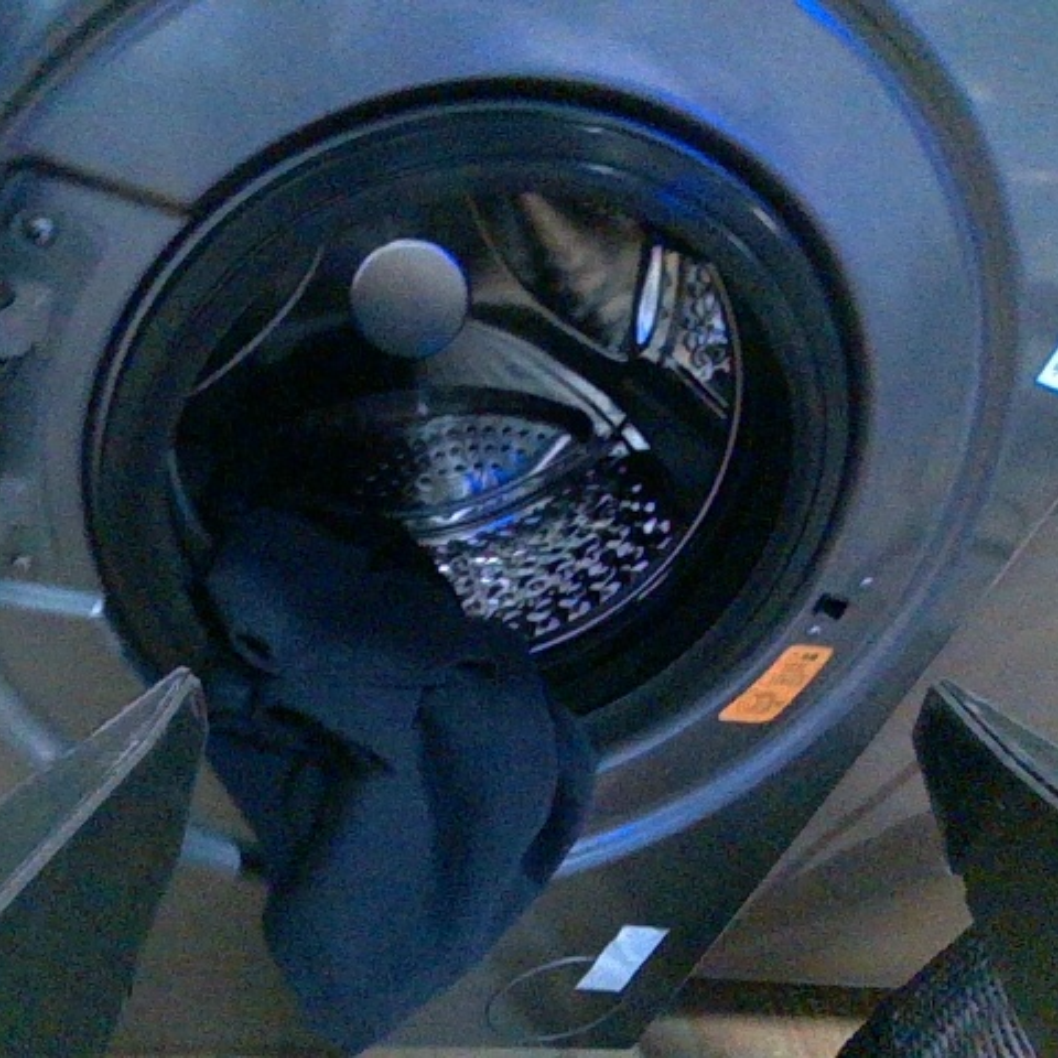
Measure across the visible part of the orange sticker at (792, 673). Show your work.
True size: about 6.4 cm
Edge pixels: (742, 721), (820, 647)
Size in the image = sqrt((820 - 742)^2 + (721 - 647)^2) = 108 px
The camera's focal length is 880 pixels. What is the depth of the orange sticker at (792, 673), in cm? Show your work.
Depth = focal length * true size / size in the image = 880 * 6.4 / 108 = 52.1 cm
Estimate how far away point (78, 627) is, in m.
0.40
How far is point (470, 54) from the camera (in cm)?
29.9
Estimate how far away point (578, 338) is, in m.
0.85
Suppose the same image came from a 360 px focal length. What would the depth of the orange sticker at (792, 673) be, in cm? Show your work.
Depth = focal length * true size / size in the image = 360 * 6.4 / 108 = 21.3 cm
